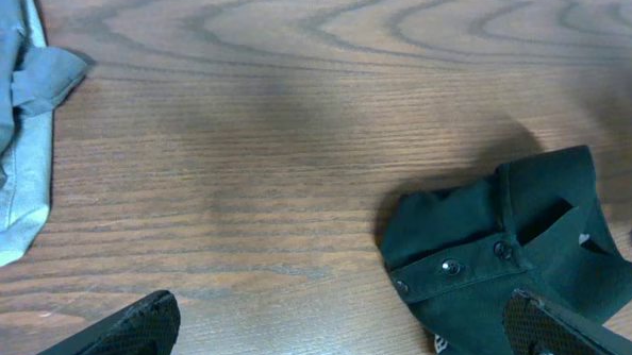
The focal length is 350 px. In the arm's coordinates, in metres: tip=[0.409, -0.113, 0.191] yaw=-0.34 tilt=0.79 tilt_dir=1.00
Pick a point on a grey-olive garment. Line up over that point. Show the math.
Grey-olive garment: at (40, 69)
Where the gripper would land: (283, 299)
Error right in the image ≈ -0.197 m
Error up in the image ≈ 0.165 m
Image right, in the arm's axes = (cos(yaw), sin(yaw)) = (cos(-0.34), sin(-0.34)) = (0.943, -0.333)
Image up, in the arm's axes = (-sin(yaw), cos(yaw)) = (0.333, 0.943)
Move = error right × image right + error up × image up = -0.197 × (0.943, -0.333) + 0.165 × (0.333, 0.943) = (-0.131, 0.221) m
Goal = tip + move = (0.409, -0.113) + (-0.131, 0.221) = (0.278, 0.108) m
Distance to move = √((-0.131)² + 0.221²) = 0.257 m
Lined up before moving (within 0.02 m)? 0.257 ≥ 0.02, so no
